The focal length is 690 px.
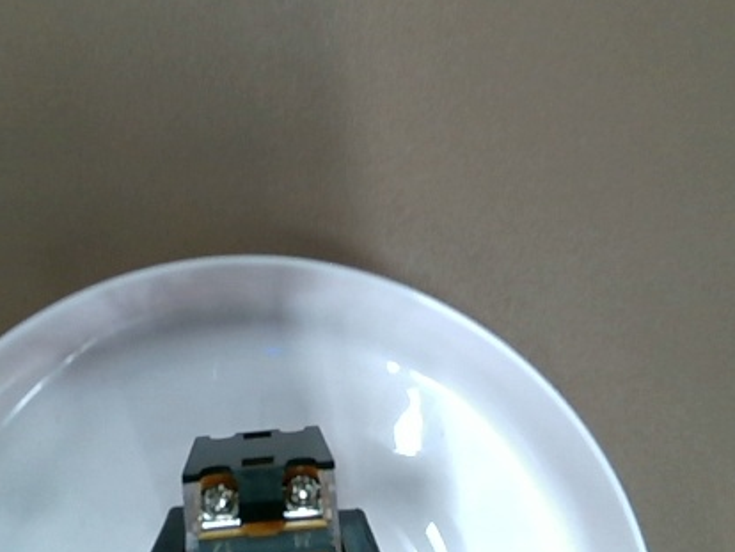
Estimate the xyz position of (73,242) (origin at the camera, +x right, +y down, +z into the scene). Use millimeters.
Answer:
(-73, -8, 165)

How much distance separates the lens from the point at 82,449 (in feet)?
0.504

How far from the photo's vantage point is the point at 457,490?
16.3 centimetres

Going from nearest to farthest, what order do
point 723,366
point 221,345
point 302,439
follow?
point 302,439, point 221,345, point 723,366

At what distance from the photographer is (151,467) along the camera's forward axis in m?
0.155

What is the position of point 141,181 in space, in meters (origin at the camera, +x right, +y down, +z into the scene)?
(-0.056, -0.023, 0.167)

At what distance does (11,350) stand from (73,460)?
30mm

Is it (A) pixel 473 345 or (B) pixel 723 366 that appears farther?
(B) pixel 723 366

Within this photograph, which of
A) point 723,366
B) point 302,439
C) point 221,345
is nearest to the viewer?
point 302,439

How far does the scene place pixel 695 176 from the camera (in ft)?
0.598

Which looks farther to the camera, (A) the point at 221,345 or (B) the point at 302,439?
(A) the point at 221,345

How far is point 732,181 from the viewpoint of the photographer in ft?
0.601

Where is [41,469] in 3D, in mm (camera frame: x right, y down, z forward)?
(-75, 45, 152)

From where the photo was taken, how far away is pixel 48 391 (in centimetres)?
15.2

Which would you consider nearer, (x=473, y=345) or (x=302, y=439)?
(x=302, y=439)

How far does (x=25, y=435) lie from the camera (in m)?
0.152

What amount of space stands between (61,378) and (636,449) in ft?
0.465

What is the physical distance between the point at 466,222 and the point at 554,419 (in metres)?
0.052

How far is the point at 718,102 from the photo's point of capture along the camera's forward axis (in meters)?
0.184

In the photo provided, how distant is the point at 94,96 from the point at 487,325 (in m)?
0.113

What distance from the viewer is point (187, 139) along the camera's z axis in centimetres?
16.9

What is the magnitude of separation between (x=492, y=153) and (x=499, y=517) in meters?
0.089

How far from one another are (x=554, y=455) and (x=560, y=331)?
3.2 centimetres
